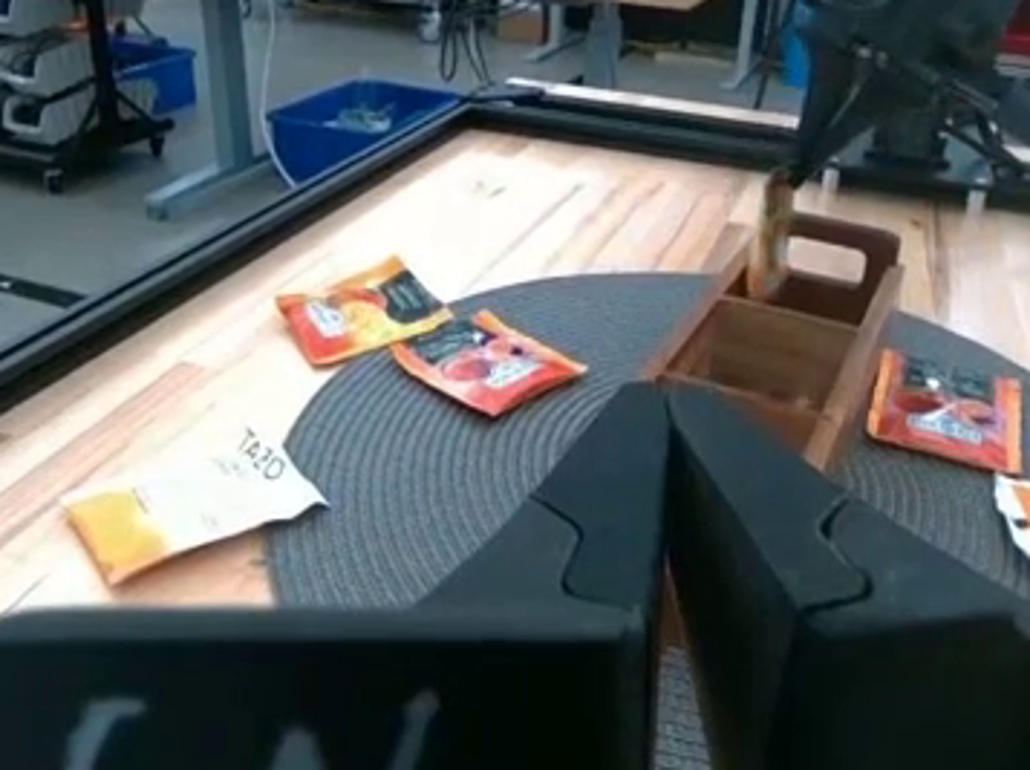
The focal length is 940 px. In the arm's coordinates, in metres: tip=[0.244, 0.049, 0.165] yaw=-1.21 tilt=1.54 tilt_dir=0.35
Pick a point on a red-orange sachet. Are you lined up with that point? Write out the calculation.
Red-orange sachet: at (379, 307)
Where the gripper would land if it went straight down: below the image
Offset right in the image ~ -0.106 m
Offset up in the image ~ 0.354 m
Image right, in the arm's axes = (cos(yaw), sin(yaw)) = (cos(-1.21), sin(-1.21)) = (0.353, -0.936)
Image up, in the arm's axes = (-sin(yaw), cos(yaw)) = (0.936, 0.353)
Move = offset right * image right + offset up * image up = -0.106 * (0.353, -0.936) + 0.354 * (0.936, 0.353) = (0.294, 0.224) m
Target = tip + move = (0.244, 0.049) + (0.294, 0.224) = (0.538, 0.273) m
Length of the move = sqrt(0.294**2 + 0.224**2) = 0.370 m
Lined up (within 0.02 m)? 0.370 >= 0.02, so no
